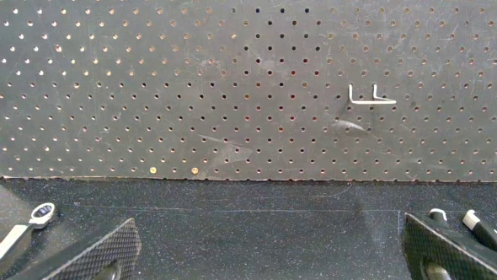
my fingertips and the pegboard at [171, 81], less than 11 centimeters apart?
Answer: No
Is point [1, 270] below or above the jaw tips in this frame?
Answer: Below
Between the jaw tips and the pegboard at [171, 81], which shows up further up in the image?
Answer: The pegboard at [171, 81]
